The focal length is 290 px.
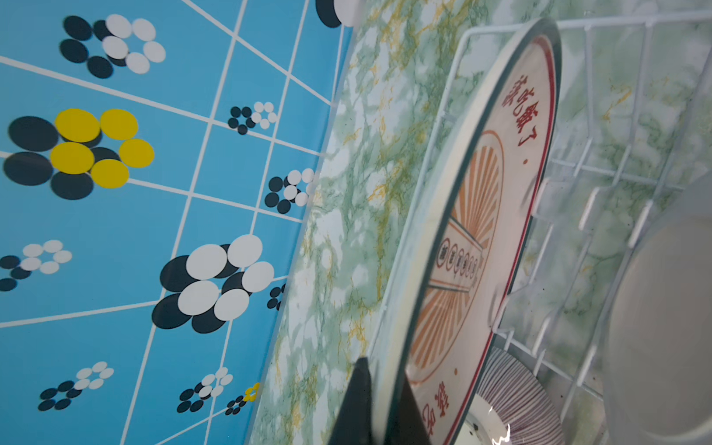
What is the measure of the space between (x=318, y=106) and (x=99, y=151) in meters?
0.293

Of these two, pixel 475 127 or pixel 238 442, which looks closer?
pixel 475 127

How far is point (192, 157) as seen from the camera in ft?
1.356

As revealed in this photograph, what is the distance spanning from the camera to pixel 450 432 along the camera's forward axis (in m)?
0.168

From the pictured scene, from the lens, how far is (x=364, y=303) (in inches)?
15.85

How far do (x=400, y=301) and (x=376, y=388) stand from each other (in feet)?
0.069

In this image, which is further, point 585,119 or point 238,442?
point 238,442

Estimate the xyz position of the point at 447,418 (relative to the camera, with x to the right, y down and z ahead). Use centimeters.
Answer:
(5.2, 10.2, 16.8)

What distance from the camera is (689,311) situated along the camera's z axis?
12.4cm

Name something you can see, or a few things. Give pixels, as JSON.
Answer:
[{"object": "printed plate", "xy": [475, 233]}]

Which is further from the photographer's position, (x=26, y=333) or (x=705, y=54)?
(x=26, y=333)

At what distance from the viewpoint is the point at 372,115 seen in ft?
1.347

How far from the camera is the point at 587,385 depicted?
228 millimetres

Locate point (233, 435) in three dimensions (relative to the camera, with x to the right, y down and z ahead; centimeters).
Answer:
(-23.9, 39.1, 62.8)

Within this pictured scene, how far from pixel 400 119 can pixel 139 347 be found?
0.479 meters

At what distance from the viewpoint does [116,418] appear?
473 mm

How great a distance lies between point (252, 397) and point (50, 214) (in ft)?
1.491

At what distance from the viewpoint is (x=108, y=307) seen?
416 millimetres
